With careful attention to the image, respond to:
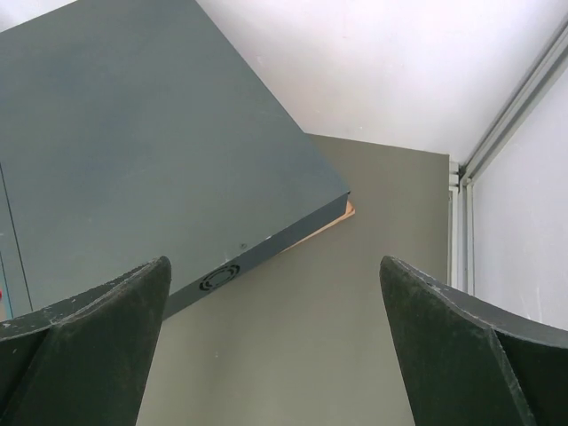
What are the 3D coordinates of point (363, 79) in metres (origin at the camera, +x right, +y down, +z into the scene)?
(0.136, -0.233, 0.592)

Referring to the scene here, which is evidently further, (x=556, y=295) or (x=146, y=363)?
(x=556, y=295)

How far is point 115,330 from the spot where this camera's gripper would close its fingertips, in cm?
6.8

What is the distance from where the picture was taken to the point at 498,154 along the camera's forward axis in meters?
0.60

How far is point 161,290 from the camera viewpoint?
13.7 centimetres

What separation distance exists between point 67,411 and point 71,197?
0.29 m

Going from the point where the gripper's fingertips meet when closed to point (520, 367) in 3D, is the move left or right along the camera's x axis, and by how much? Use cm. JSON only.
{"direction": "right", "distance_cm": 4.7}

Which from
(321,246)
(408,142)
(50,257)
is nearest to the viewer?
(50,257)

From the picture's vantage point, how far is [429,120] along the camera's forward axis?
634 mm

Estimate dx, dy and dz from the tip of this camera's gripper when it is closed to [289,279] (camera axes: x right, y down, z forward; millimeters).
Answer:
(14, 86, 440)

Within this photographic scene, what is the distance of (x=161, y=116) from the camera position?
34.8cm

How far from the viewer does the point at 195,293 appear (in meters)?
0.29

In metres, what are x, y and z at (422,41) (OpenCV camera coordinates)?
(0.204, -0.258, 0.508)

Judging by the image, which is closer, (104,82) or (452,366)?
(452,366)

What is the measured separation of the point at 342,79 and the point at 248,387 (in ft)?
1.72

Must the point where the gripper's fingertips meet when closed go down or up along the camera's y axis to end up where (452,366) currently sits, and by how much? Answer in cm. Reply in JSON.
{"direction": "down", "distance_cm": 1.8}

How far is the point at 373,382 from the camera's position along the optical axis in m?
0.51

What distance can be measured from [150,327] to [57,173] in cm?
27.8

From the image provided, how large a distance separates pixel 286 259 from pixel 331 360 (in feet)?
0.58

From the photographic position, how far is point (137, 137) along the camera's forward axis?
1.113 ft

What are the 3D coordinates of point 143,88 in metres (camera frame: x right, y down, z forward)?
(-0.150, -0.136, 0.369)

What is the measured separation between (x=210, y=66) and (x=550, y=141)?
444 mm

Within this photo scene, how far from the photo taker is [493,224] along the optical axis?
0.58m

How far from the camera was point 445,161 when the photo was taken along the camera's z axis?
688mm

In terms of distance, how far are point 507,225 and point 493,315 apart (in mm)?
533

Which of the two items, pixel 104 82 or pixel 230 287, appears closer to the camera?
pixel 104 82

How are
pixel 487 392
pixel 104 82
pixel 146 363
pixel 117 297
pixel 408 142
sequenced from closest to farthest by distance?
pixel 487 392 < pixel 117 297 < pixel 146 363 < pixel 104 82 < pixel 408 142
